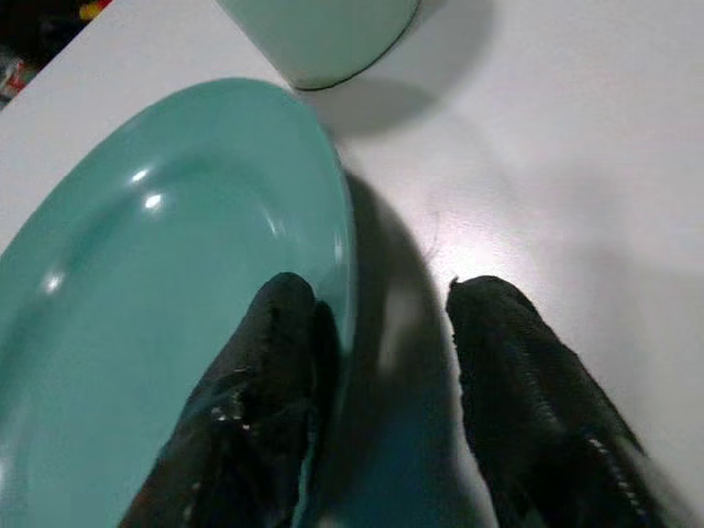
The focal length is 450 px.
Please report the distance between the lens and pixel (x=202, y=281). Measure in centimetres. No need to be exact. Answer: approximately 15 centimetres
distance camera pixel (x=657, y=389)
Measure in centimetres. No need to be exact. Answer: approximately 9 centimetres
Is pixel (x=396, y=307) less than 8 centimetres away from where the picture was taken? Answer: no
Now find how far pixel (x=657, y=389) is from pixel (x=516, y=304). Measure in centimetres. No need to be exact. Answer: approximately 3 centimetres
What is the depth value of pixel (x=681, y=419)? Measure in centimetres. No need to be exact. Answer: approximately 8 centimetres
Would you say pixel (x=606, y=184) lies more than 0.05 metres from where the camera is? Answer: yes
